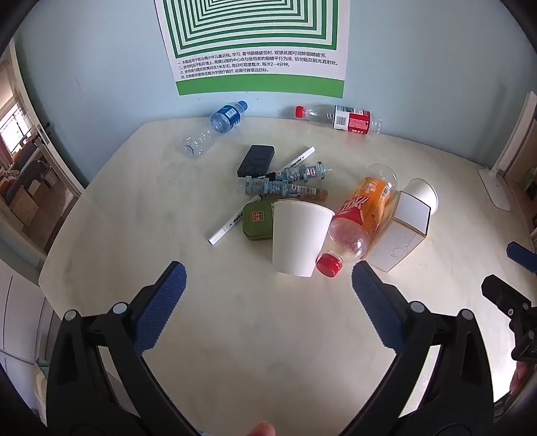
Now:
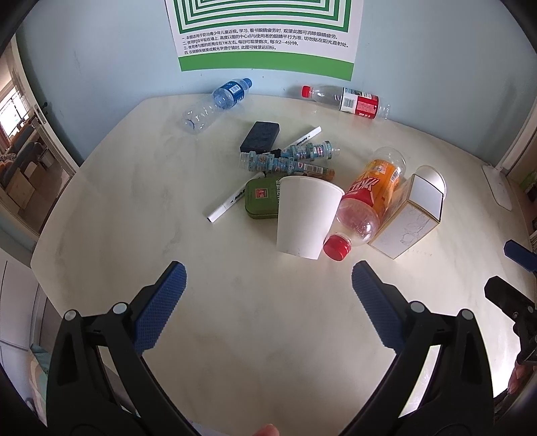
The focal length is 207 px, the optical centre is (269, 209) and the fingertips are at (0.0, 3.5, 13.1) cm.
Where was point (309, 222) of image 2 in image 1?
[302, 243]
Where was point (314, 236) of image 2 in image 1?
[306, 256]
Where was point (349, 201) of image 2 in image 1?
[340, 220]
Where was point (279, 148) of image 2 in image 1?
[274, 171]
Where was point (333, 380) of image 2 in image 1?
[331, 388]
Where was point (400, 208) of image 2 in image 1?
[387, 226]
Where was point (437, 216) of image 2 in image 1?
[424, 231]
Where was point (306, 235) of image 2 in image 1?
[300, 255]
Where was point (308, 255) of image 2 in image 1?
[302, 273]
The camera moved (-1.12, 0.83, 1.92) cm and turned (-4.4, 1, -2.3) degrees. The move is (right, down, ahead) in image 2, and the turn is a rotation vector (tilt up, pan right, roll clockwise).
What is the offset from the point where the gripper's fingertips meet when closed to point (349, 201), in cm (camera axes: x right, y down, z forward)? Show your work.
Match in image 1: (340, 220)
Lens distortion: too large to triangulate
Depth by eye ≈ 24.3 cm
Right of the camera ≈ 10.0 cm
Down from the camera ≈ -1.1 cm
From the fingertips = (right, down, depth) − fingertips = (10.0, -1.1, 24.3) − (0.0, 3.5, 13.1) = (10.0, -4.6, 11.2) cm
Between the fingers? no
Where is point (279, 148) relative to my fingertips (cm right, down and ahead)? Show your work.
Match in image 1: (274, 171)
Lens distortion: small
Without the rotation = (274, 171) rotated by (4.4, -1, 2.3) degrees = (272, 154)
Disparity in x = 272 − 279 = -7 px, too small to triangulate
Depth by eye ≈ 33.7 cm
Right of the camera ≈ 1.7 cm
Down from the camera ≈ -10.3 cm
From the fingertips = (right, down, depth) − fingertips = (1.7, -10.3, 33.7) − (0.0, 3.5, 13.1) = (1.7, -13.8, 20.6) cm
Between the fingers? no
